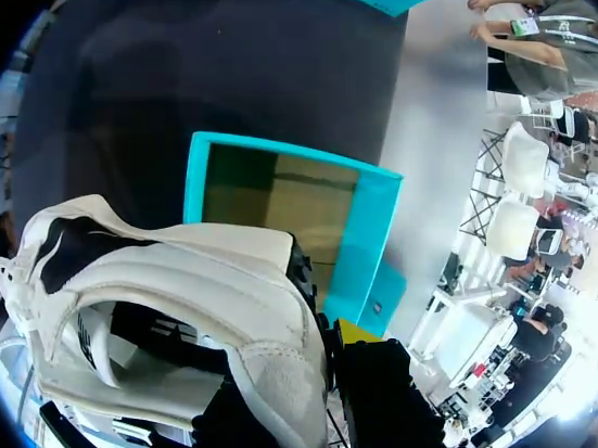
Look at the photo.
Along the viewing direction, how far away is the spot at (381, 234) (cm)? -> 35.7 centimetres
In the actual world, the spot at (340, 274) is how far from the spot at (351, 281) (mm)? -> 47 millimetres
